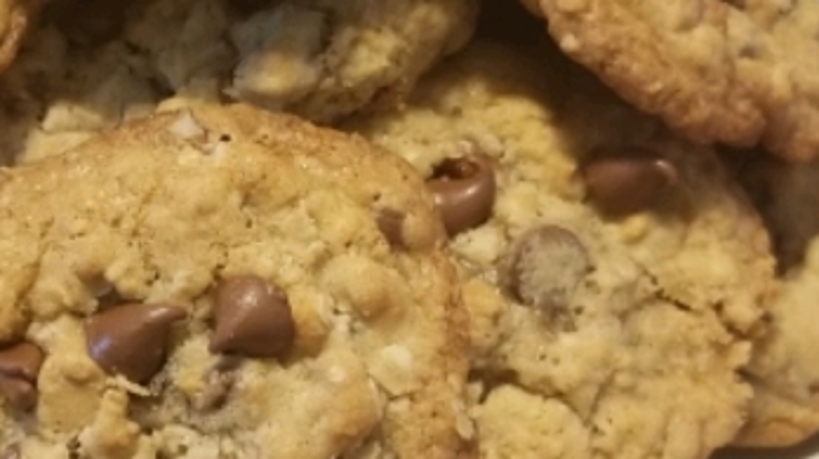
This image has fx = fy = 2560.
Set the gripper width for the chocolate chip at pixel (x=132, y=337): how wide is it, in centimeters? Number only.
0.9

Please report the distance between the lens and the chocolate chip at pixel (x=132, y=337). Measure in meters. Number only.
0.297

